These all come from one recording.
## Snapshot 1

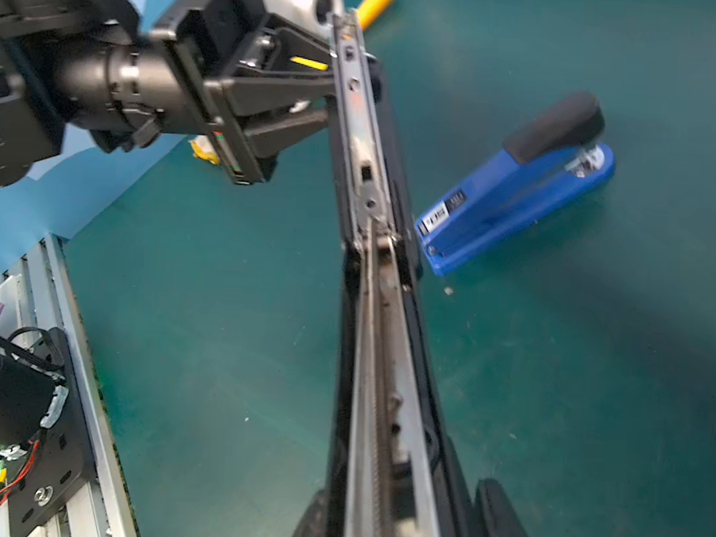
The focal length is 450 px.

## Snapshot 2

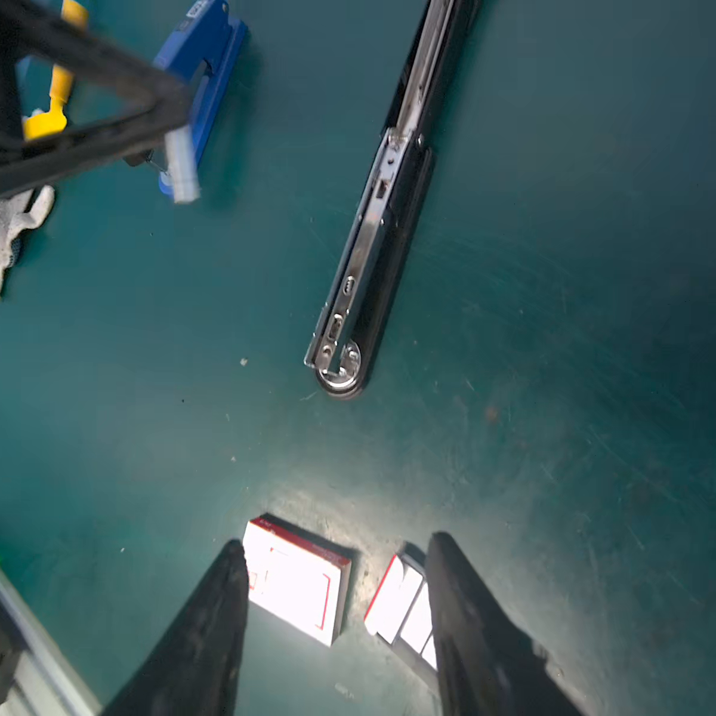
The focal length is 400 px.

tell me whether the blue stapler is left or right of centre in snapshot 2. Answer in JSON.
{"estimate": "left"}
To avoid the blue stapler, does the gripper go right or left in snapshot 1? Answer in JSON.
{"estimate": "left"}
